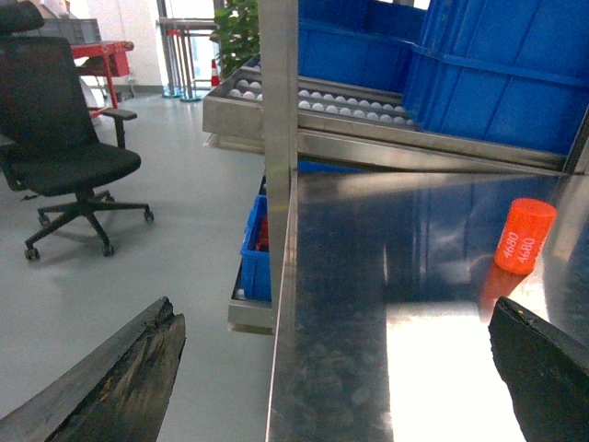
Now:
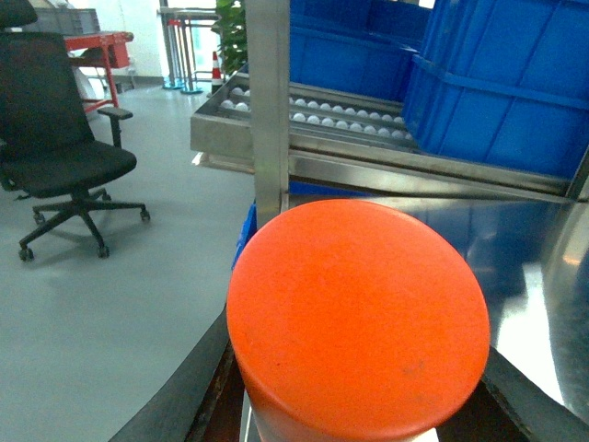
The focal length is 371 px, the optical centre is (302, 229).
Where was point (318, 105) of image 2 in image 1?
[322, 95]
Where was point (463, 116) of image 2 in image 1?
[462, 96]
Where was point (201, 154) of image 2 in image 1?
[212, 136]
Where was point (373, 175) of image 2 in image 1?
[378, 151]
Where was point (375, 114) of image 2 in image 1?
[377, 104]
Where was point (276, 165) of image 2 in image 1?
[286, 142]
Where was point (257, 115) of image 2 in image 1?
[268, 95]
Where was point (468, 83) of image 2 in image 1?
[467, 63]
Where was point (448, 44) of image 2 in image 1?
[446, 28]
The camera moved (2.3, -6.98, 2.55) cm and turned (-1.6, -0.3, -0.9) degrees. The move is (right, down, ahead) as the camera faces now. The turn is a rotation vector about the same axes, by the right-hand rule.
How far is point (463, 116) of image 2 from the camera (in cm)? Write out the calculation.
In image 1: (462, 96)
Lens distortion: small
Corrected for the turn = (462, 96) rotated by (1.6, 0.3, 0.9) degrees = (468, 86)
Shift in y = 86 - 116 = -30 px
Pixels from centre = 86 - 229 = -143 px
Depth = (focal length * move down - pixels from centre * move ahead) / shift = (371 * (-6.98) - (-143) * 2.55) / (-30) = (-2589.58 - (-364.65)) / (-30) = -2224.93 / (-30) = 74.2 cm
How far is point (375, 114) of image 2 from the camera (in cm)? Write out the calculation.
In image 1: (377, 104)
Lens distortion: small
Corrected for the turn = (377, 104) rotated by (1.6, 0.3, 0.9) degrees = (382, 93)
Shift in y = 93 - 114 = -21 px
Pixels from centre = 93 - 229 = -136 px
Depth = (focal length * move down - pixels from centre * move ahead) / shift = (371 * (-6.98) - (-136) * 2.55) / (-21) = (-2589.58 - (-346.8)) / (-21) = -2242.78 / (-21) = 106.8 cm
